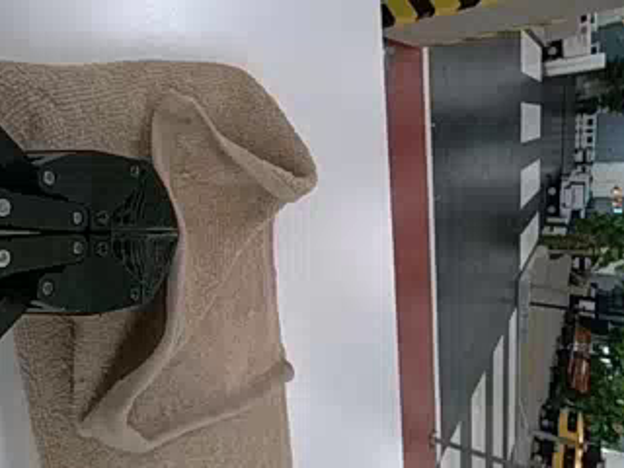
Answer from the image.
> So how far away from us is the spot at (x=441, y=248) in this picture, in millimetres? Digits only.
3319
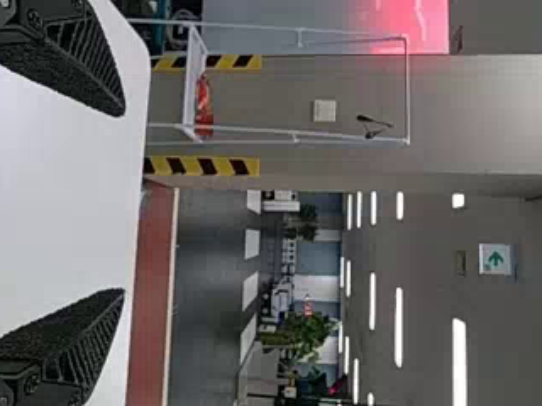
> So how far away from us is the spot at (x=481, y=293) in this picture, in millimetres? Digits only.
3335
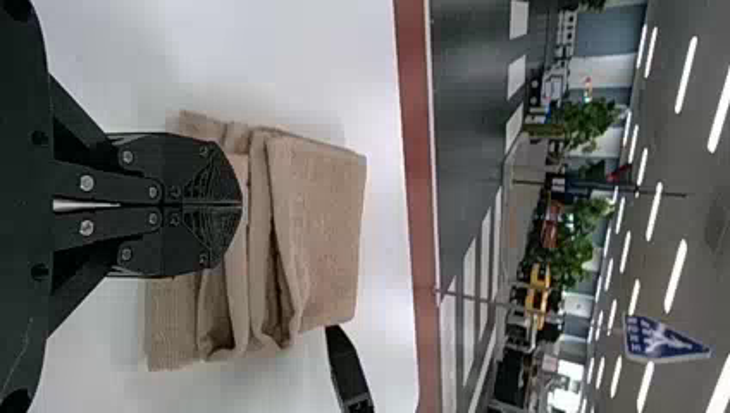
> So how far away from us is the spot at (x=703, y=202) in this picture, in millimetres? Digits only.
4983
